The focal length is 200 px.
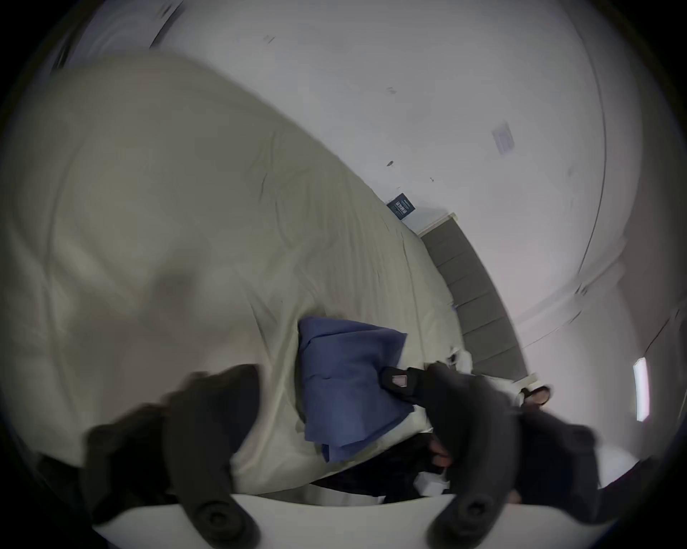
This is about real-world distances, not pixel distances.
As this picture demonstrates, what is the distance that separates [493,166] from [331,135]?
1142 millimetres

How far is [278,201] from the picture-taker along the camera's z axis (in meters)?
0.34

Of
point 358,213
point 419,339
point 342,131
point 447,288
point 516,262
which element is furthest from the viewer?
point 516,262

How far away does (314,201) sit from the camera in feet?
1.45

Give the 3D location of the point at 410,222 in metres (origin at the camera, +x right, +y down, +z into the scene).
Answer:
(0.501, -0.394, 1.442)

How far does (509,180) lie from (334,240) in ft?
5.34

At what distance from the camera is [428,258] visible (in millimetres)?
1213

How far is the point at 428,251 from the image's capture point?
4.316 feet

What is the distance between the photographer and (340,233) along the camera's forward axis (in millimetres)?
464

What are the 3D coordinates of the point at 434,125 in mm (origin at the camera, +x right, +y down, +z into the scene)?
(518, -861, 882)

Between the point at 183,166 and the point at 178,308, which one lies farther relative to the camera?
the point at 183,166

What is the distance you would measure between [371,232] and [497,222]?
1559mm

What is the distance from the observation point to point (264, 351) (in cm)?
19.4

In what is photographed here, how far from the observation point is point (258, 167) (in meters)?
0.34

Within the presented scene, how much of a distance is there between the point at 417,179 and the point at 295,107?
85.3 cm

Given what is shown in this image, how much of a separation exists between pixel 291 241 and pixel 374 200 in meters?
0.77

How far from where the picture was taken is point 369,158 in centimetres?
105.1

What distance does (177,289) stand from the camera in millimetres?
150

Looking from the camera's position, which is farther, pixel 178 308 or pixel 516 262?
pixel 516 262

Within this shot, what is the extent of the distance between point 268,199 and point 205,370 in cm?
27.5

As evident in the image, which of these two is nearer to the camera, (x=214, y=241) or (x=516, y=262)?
(x=214, y=241)

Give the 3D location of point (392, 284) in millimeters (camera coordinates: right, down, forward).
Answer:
(137, 26, 563)

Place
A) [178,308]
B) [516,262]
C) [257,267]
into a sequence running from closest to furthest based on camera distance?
[178,308] < [257,267] < [516,262]
